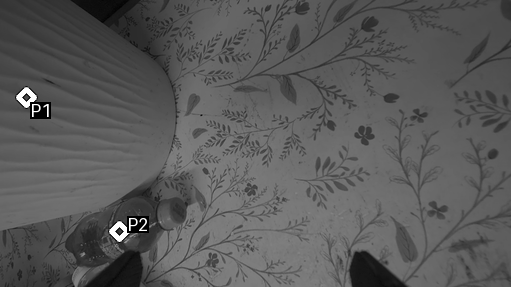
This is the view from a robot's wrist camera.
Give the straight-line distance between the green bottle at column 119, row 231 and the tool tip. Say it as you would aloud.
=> twenty-one centimetres
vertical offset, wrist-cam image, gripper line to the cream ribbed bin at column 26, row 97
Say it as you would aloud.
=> up by four centimetres
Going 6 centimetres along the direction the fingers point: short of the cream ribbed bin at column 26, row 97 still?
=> yes
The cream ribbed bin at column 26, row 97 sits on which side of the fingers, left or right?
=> left
